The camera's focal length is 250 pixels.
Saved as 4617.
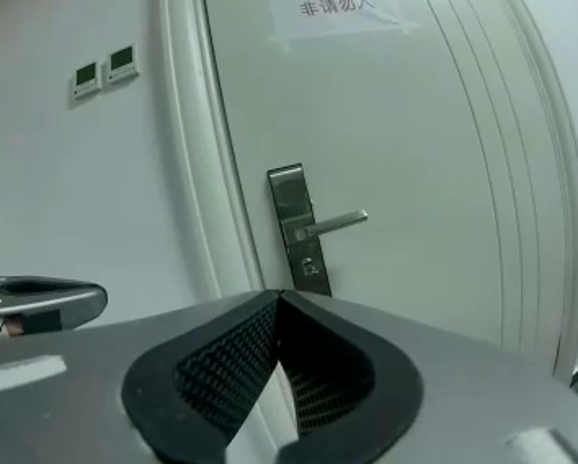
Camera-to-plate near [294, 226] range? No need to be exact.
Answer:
47 cm.
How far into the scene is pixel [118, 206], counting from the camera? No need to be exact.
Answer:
47 cm.
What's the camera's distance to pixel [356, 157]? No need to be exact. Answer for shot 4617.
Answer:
47 cm.
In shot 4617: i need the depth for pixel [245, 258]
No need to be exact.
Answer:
49 cm.
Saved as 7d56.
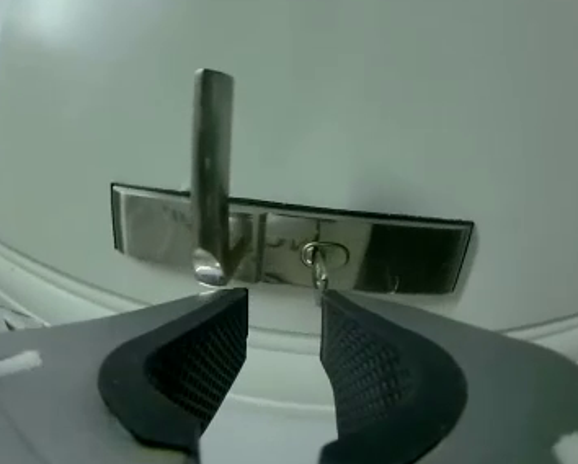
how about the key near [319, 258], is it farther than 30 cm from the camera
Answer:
No.
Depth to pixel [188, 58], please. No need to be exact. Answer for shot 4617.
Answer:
41 cm.
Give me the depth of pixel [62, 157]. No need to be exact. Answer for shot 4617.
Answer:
45 cm.
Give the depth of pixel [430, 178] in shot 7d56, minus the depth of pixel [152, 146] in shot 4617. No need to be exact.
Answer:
-28 cm.
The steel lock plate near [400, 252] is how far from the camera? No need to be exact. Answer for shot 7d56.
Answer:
20 cm.
